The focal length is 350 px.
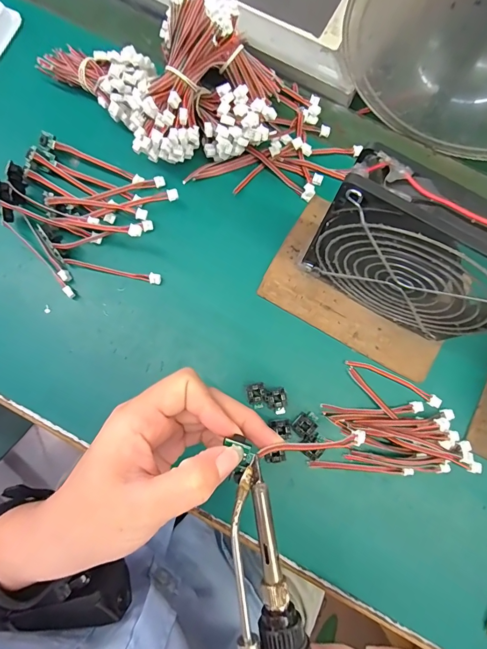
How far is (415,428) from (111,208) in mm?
282

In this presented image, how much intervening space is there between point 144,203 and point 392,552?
0.321 m

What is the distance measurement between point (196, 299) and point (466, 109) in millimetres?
257

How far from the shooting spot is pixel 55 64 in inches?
11.41

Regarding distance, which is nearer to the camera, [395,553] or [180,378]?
[180,378]

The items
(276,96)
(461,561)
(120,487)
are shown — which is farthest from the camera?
(276,96)

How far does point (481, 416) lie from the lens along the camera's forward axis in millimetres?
262

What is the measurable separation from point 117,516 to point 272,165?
27.2cm

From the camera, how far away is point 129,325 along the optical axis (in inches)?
10.76

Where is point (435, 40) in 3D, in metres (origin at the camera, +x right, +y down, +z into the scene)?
(0.139, -0.205, 0.254)

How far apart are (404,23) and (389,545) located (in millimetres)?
366

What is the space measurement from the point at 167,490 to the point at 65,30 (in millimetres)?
395

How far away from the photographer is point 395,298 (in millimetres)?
237

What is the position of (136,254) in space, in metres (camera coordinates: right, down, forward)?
(-0.088, -0.057, 0.289)

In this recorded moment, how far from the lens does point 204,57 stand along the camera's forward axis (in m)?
0.250

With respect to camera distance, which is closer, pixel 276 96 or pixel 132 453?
pixel 132 453

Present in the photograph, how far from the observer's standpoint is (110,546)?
0.532 ft

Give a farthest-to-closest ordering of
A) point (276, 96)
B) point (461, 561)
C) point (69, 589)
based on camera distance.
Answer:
1. point (276, 96)
2. point (461, 561)
3. point (69, 589)

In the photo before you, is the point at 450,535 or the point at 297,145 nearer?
the point at 450,535

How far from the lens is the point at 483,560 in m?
0.249

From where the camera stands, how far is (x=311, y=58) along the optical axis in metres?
0.304

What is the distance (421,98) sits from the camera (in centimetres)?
28.2

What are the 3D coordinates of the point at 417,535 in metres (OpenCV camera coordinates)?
(0.125, 0.151, 0.253)
